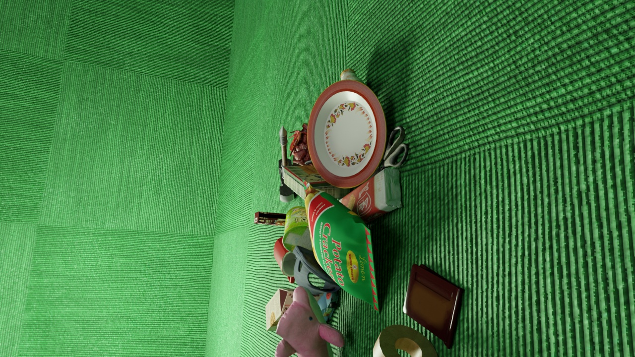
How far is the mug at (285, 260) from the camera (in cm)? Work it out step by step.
Edge pixels: (274, 243), (294, 280)
True span parallel to the image plane ≈ 11.9 cm
Span in pixels = sqrt((294 - 274)^2 + (280 - 243)^2) = 42 px
Focal length ≈ 460 px
Depth = focal length * true span / span in pixels = 460 * 11.9 / 42 = 130.3 cm
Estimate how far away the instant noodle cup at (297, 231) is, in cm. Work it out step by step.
Edge pixels: (299, 206), (305, 248)
True span parallel to the image plane ≈ 11.7 cm
Span in pixels = sqrt((305 - 299)^2 + (248 - 206)^2) = 42 px
Depth = focal length * true span / span in pixels = 460 * 11.7 / 42 = 128.1 cm
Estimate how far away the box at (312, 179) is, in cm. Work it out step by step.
Edge pixels: (286, 166), (338, 200)
True span parallel to the image plane ≈ 15.1 cm
Span in pixels = sqrt((338 - 286)^2 + (200 - 166)^2) = 62 px
Depth = focal length * true span / span in pixels = 460 * 15.1 / 62 = 112.0 cm
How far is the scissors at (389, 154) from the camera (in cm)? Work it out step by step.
Edge pixels: (396, 126), (375, 175)
True span parallel to the image plane ≈ 10.5 cm
Span in pixels = sqrt((396 - 375)^2 + (175 - 126)^2) = 53 px
Depth = focal length * true span / span in pixels = 460 * 10.5 / 53 = 91.1 cm
